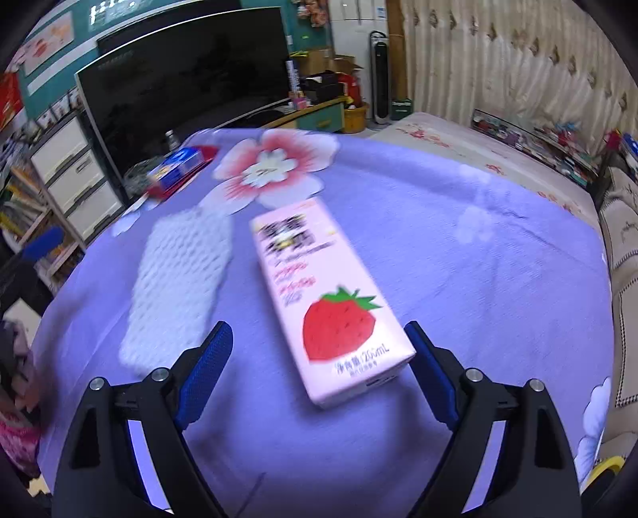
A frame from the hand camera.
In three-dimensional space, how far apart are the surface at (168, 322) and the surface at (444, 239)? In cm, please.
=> Roughly 20.8 centimeters.
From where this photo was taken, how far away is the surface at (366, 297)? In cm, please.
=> Its depth is about 10.8 centimeters.
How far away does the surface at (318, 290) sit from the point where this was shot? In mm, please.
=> It's about 114 millimeters away.
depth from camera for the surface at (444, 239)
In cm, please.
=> That's 17.0 centimeters.
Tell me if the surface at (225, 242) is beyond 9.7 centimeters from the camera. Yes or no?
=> yes
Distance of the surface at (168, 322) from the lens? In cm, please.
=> About 13.9 centimeters from the camera.
